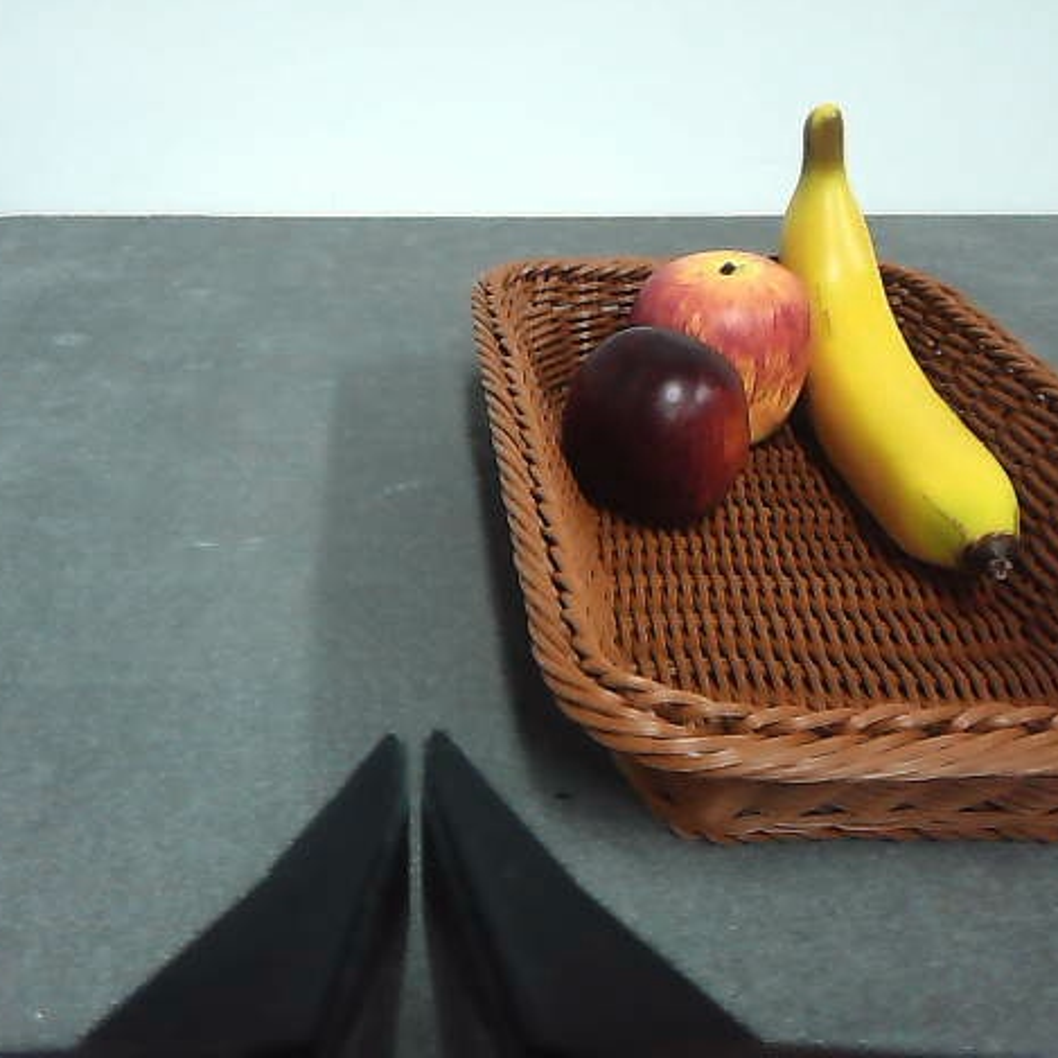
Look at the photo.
**Question:** If the image were flipped top to bottom before planning, on which side, right or left, would the red apple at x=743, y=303 appear?
**Answer:** right

**Question:** With x growing to the right, is centre_x minus the red apple's x less than zero?
**Answer:** yes

**Question:** Does dragging the banana rightward take it away from the middle of the image?
**Answer:** yes

**Question:** If the dark red round fruit at x=657, y=420 tows the banana behind it, which way is the pair heading in the image, left or right?
**Answer:** left

